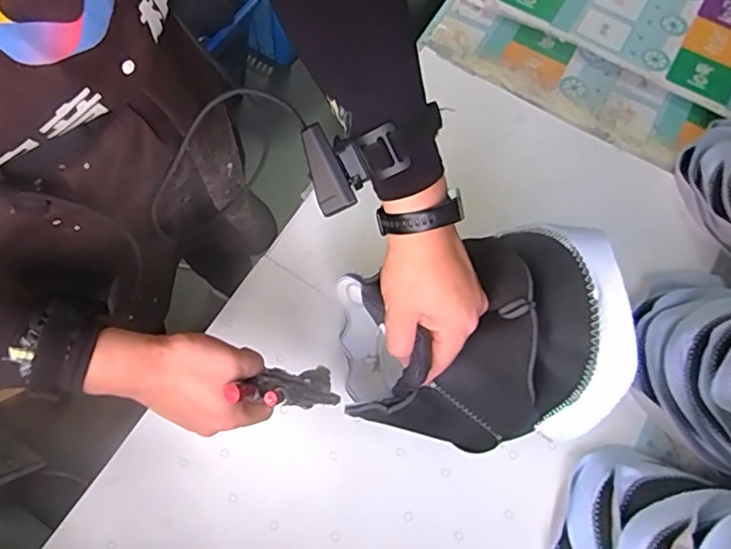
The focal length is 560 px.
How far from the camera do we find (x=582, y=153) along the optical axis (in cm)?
80.1

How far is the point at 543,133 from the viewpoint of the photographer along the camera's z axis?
2.645 feet

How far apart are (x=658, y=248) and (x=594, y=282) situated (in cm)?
37.7

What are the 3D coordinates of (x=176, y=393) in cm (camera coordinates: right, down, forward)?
(-14.5, 9.0, 40.7)

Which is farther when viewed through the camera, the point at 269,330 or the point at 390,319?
the point at 269,330

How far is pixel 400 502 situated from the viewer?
610 millimetres

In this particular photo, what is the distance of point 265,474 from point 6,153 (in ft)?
1.42

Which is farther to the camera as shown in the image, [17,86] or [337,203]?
[337,203]

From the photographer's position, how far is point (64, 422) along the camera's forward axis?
128.3 cm

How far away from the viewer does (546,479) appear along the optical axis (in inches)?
25.23

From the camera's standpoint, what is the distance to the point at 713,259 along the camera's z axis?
77.1cm

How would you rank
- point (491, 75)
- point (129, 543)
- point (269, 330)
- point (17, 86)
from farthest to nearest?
1. point (491, 75)
2. point (269, 330)
3. point (129, 543)
4. point (17, 86)

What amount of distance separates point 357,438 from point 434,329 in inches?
8.58

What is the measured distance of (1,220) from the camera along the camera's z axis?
37.4 centimetres

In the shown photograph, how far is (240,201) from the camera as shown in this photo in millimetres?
598

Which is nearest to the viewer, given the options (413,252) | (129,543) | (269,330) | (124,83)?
(124,83)

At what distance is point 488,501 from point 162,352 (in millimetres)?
403

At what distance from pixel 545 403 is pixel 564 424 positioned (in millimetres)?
26

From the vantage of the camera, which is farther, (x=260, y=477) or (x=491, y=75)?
(x=491, y=75)

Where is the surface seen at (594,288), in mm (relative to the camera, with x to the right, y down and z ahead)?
(161, 10, 439)

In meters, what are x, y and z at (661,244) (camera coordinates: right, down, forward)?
(0.359, -0.038, 0.766)

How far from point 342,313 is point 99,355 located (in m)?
0.33

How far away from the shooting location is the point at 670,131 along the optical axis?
0.85 meters
